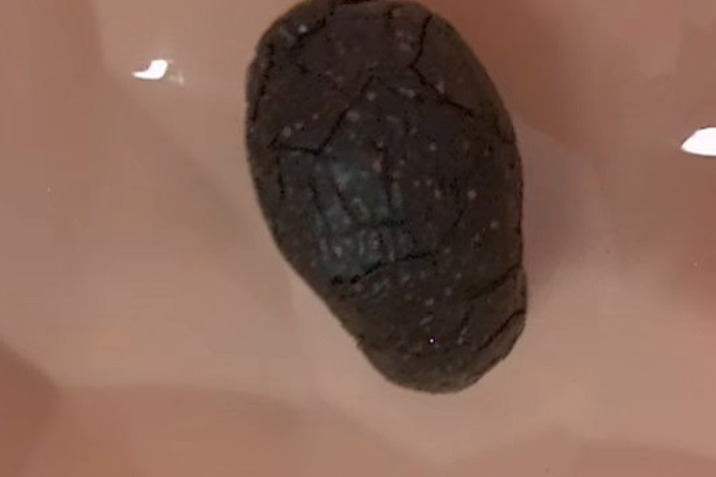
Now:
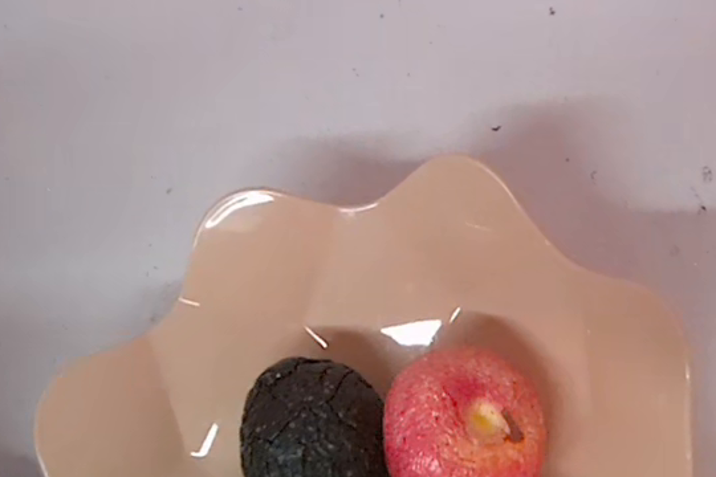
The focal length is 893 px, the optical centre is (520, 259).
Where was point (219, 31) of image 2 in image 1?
out of view
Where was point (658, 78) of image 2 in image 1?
out of view
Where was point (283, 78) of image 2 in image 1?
out of view
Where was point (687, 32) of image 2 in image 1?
out of view
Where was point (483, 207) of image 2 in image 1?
out of view
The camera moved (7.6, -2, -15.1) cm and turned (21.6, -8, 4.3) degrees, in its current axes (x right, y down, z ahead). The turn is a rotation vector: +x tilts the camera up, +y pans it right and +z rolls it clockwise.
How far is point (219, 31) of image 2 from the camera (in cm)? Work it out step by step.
In image 1: out of view, so can't triangulate
Estimated depth ≈ 49.2 cm
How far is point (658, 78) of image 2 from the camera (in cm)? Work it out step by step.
In image 1: out of view, so can't triangulate
Estimated depth ≈ 43.0 cm
